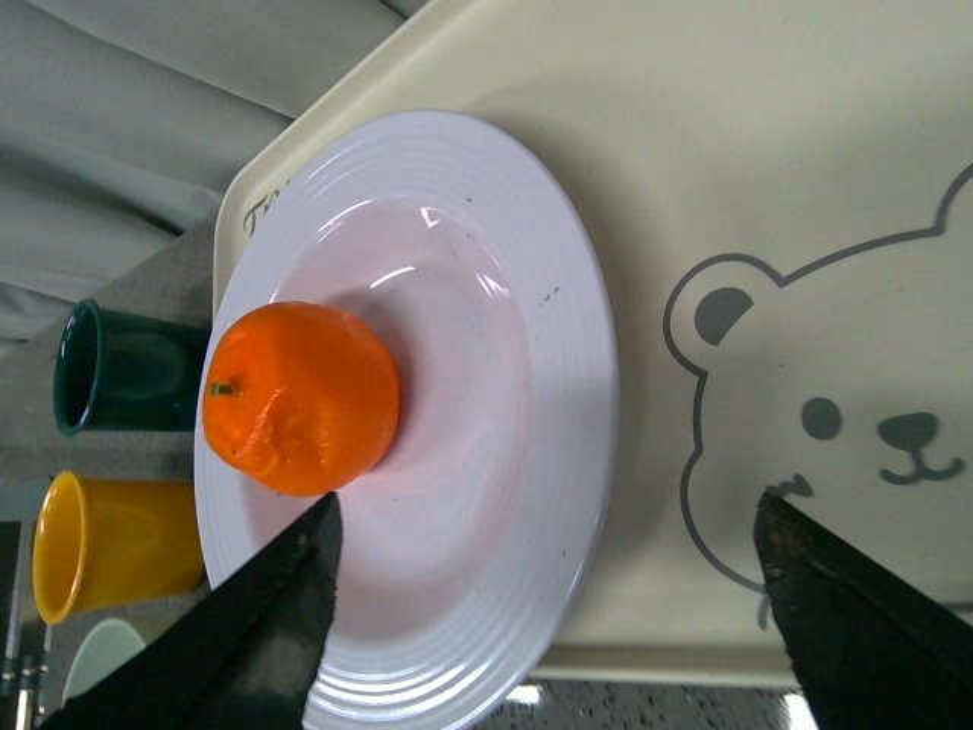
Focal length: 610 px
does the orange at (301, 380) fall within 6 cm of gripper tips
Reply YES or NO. NO
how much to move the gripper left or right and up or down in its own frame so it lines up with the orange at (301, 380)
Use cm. 7 to the left; 4 down
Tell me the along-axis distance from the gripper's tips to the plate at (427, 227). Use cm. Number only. 15
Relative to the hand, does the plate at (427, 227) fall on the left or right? left
